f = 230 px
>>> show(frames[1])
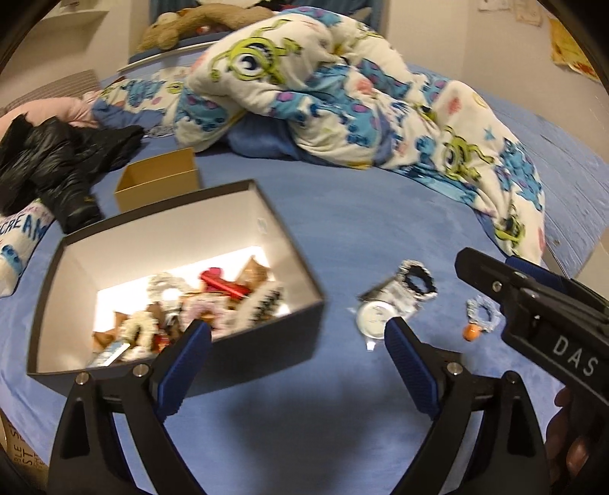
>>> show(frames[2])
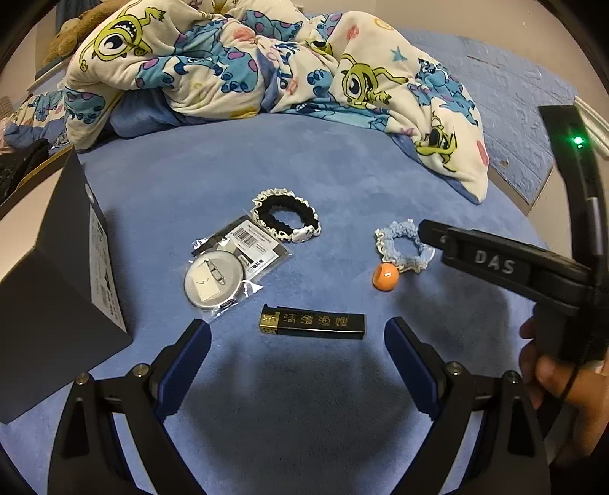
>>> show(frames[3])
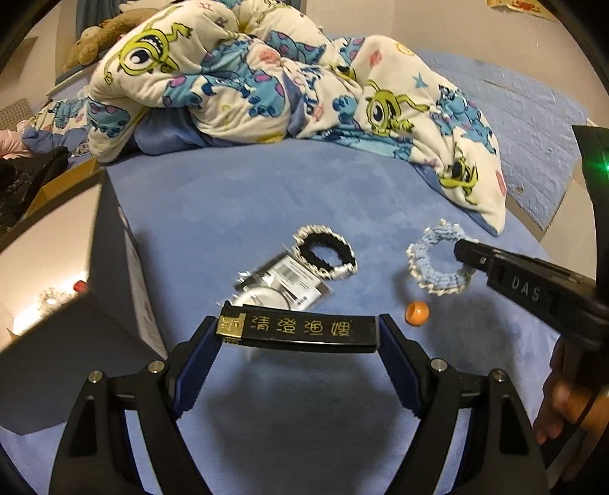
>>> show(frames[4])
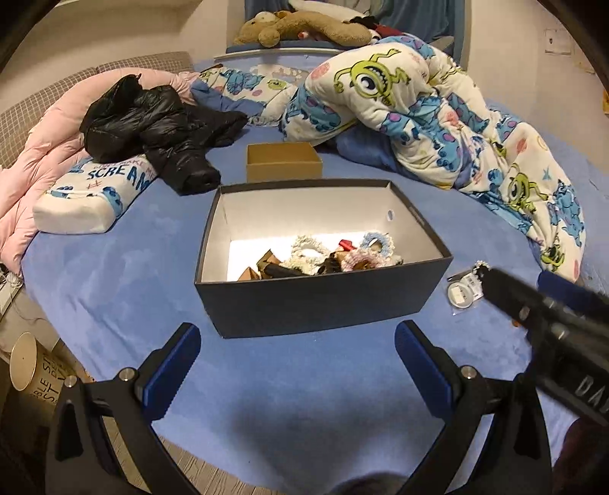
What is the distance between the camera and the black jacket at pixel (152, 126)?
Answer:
By my estimate, the black jacket at pixel (152, 126) is 542 millimetres from the camera.
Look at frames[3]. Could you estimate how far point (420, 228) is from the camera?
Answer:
Point (420, 228) has a depth from the camera of 307 millimetres.
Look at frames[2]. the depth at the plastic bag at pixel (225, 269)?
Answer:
By my estimate, the plastic bag at pixel (225, 269) is 193 millimetres from the camera.
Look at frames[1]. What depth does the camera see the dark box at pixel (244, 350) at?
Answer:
Seen from the camera, the dark box at pixel (244, 350) lies at a depth of 164 millimetres.
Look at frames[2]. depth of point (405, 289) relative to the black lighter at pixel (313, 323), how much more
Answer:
The depth gap between the black lighter at pixel (313, 323) and the farther point (405, 289) is 34 millimetres.
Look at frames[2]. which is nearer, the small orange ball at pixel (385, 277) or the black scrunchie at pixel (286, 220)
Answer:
From the camera's viewpoint, the closer of the small orange ball at pixel (385, 277) and the black scrunchie at pixel (286, 220) is the small orange ball.
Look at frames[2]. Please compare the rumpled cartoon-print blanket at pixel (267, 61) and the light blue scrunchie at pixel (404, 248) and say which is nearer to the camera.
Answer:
Checking the rumpled cartoon-print blanket at pixel (267, 61) against the light blue scrunchie at pixel (404, 248), the one with less depth is the light blue scrunchie.
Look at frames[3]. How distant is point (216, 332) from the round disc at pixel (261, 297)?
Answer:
A string stretched from the round disc at pixel (261, 297) to point (216, 332) would measure 107 millimetres.
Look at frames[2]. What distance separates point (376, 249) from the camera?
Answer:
Relative to the camera, point (376, 249) sits at a depth of 230 millimetres.
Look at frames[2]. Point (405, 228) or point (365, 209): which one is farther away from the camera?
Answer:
Between point (365, 209) and point (405, 228), the one that lies farther from the camera is point (365, 209).
